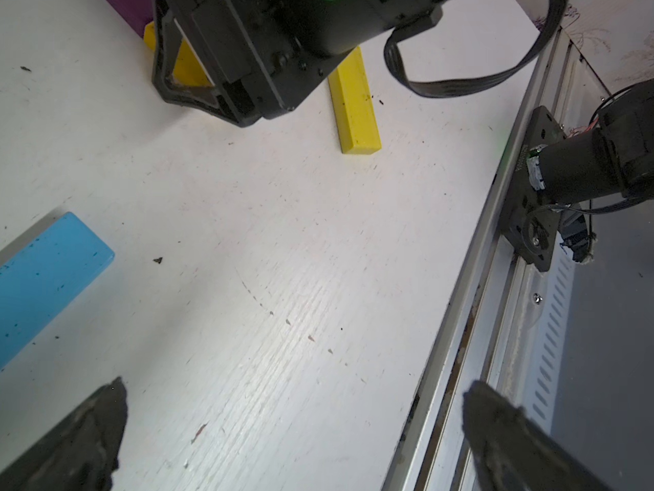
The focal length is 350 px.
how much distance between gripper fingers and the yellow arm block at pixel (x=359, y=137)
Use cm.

about 19.5 cm

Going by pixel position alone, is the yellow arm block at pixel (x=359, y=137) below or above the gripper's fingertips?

above

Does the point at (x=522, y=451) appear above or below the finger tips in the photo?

below

